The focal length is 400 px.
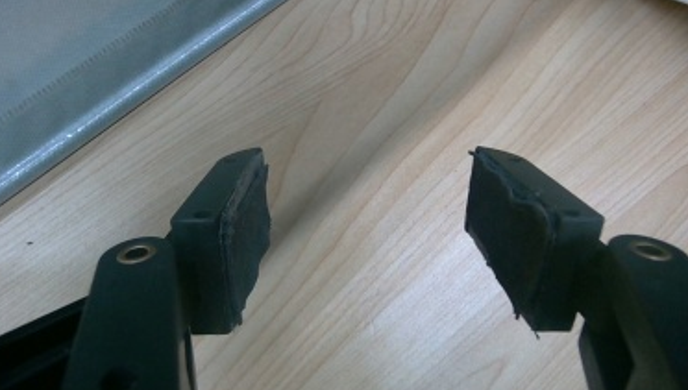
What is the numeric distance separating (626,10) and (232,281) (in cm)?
23.3

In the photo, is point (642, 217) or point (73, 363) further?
point (642, 217)

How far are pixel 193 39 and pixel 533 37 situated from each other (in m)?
0.159

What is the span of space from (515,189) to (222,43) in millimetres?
141

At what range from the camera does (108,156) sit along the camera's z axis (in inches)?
6.48

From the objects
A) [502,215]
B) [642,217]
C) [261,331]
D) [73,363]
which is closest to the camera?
[73,363]

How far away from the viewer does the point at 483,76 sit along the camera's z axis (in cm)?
18.7

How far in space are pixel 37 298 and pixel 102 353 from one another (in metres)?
0.134

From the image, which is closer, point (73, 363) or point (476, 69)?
point (73, 363)

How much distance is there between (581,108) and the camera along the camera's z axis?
0.622ft

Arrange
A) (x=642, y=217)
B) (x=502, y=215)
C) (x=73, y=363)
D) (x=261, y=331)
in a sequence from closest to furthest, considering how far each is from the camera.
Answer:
(x=73, y=363) < (x=502, y=215) < (x=261, y=331) < (x=642, y=217)

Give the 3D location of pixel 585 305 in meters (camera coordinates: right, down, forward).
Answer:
(0.047, 0.022, 0.079)

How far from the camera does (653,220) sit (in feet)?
0.605

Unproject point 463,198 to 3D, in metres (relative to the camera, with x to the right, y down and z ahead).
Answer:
(0.052, 0.002, 0.177)

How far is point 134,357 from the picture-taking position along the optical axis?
0.053 metres

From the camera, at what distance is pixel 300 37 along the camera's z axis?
0.181 metres

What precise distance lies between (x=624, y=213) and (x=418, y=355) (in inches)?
4.52

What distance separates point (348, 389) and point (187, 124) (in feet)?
0.419

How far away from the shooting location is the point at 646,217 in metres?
0.184

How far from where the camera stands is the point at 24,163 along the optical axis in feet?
0.505

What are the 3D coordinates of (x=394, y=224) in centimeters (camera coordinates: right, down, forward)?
(2.2, 1.3, 17.2)

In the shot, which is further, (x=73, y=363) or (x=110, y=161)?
(x=110, y=161)

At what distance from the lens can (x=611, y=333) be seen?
0.070 m
